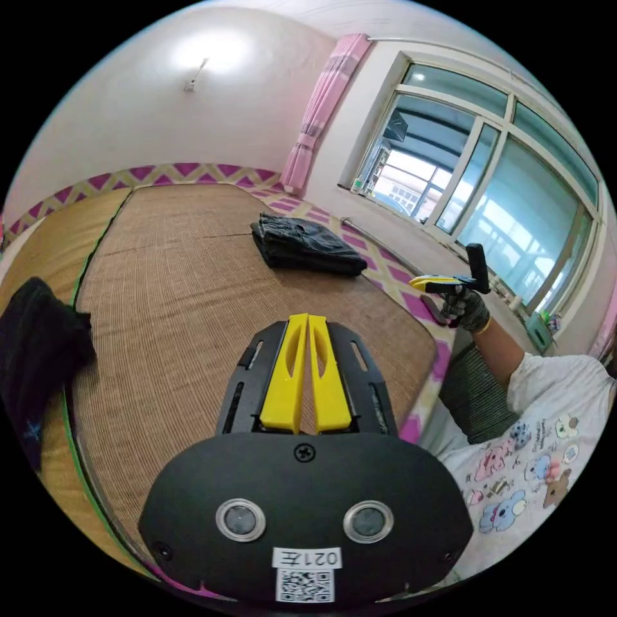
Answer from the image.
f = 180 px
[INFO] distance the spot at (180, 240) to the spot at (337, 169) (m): 1.88
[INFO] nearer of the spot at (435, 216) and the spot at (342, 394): spot at (342, 394)
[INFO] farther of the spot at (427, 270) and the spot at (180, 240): spot at (427, 270)
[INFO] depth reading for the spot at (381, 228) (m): 1.57
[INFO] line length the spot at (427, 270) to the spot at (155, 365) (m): 1.80
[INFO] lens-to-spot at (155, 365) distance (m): 0.26
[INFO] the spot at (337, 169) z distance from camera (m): 1.64
